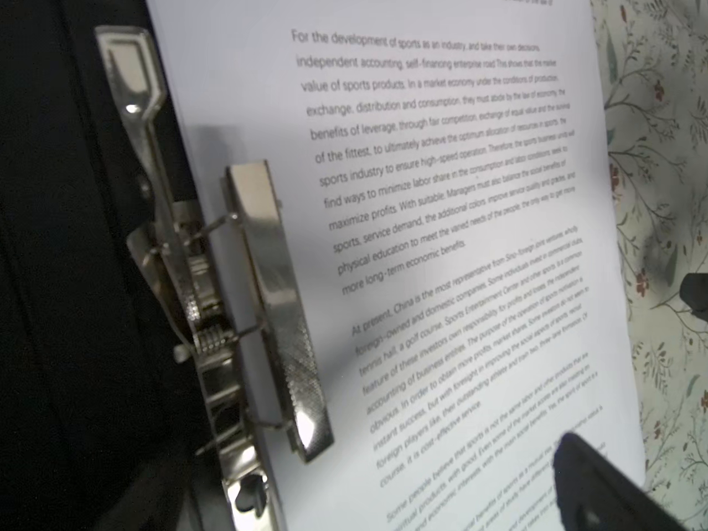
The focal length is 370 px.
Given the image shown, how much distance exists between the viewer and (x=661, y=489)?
273mm

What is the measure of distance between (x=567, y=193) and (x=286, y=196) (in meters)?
0.154

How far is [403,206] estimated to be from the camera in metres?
0.131

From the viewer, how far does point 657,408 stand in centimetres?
26.3

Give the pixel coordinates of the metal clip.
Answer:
(275, 307)

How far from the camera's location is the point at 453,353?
0.491 feet

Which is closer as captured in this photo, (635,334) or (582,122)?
(582,122)

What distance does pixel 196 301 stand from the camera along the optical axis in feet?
0.310

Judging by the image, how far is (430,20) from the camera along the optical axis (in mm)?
132

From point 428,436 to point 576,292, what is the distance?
116 mm

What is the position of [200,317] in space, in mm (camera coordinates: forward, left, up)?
(95, 38, -12)

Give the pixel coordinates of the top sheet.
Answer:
(412,199)

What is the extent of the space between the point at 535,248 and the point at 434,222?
0.222 ft

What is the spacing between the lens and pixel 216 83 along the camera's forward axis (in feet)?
0.313

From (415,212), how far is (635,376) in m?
0.215

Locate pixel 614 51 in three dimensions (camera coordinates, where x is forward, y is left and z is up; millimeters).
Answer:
(210, -157, 120)

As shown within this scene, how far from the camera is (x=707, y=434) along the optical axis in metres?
0.321

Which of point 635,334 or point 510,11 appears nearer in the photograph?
point 510,11

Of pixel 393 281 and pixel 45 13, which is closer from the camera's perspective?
pixel 45 13
